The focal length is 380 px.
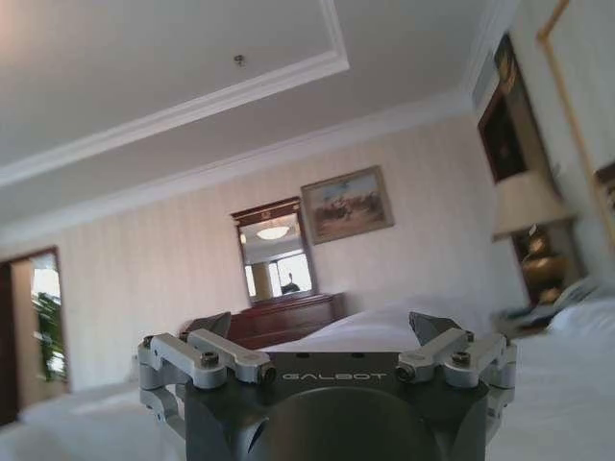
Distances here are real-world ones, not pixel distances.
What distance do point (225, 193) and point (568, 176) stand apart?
296.0 cm

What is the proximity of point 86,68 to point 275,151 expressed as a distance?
6.030ft

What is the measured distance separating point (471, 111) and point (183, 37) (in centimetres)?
251.9

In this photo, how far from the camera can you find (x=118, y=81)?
2558 millimetres

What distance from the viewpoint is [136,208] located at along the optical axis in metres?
4.17

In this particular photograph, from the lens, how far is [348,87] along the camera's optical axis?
3058 mm

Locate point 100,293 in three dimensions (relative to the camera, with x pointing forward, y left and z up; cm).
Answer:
(414.9, 225.3, -67.5)

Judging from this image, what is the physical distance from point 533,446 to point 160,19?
8.195 feet

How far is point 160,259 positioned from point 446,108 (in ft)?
10.63

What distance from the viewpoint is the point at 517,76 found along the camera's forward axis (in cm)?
228.1

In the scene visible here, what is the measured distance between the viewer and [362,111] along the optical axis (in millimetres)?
3503

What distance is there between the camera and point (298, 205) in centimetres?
369.6

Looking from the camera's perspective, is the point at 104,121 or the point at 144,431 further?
the point at 104,121

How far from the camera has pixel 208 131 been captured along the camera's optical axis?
3253mm

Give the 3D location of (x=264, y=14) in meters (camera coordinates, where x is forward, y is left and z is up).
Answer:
(2.271, 0.236, 1.323)

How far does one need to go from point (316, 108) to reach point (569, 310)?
2.49m

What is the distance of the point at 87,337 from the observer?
4.12 meters

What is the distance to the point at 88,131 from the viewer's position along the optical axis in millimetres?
3064

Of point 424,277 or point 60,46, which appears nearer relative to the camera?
point 60,46

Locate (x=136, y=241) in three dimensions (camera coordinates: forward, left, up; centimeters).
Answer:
(412.0, 182.9, -9.8)

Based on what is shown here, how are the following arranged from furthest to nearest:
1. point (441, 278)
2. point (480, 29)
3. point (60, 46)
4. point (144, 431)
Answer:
point (441, 278) → point (480, 29) → point (60, 46) → point (144, 431)

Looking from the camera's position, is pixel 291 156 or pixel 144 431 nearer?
pixel 144 431

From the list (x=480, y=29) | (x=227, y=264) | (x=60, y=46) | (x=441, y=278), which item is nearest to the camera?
(x=60, y=46)
